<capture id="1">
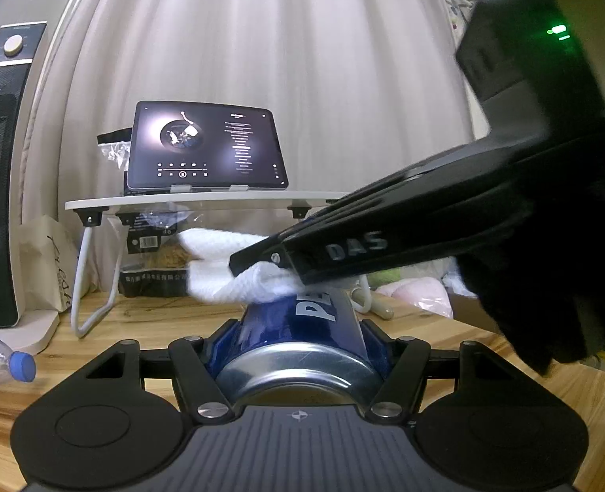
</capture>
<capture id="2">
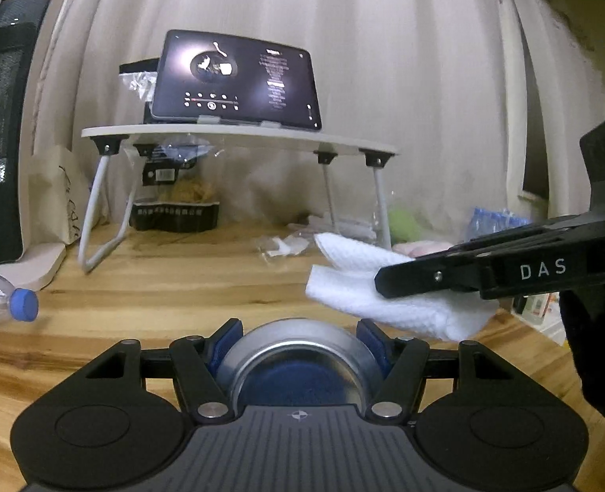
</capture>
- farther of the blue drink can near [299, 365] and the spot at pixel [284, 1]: the spot at pixel [284, 1]
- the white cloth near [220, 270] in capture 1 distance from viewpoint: 173 millimeters
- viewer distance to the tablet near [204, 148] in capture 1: 409 millimeters
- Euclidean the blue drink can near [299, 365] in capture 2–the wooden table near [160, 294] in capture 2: 290 millimeters
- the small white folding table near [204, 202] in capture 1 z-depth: 386 millimeters
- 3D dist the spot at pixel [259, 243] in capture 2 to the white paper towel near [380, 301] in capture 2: 449 millimeters
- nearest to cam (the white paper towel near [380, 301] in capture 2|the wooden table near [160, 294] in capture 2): the white paper towel
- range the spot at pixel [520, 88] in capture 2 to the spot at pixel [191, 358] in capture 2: 1408 millimeters
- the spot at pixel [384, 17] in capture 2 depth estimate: 642 millimeters
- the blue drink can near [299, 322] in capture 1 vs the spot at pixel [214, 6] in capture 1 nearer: the blue drink can near [299, 322] in capture 1
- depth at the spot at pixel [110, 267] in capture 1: 635 millimeters
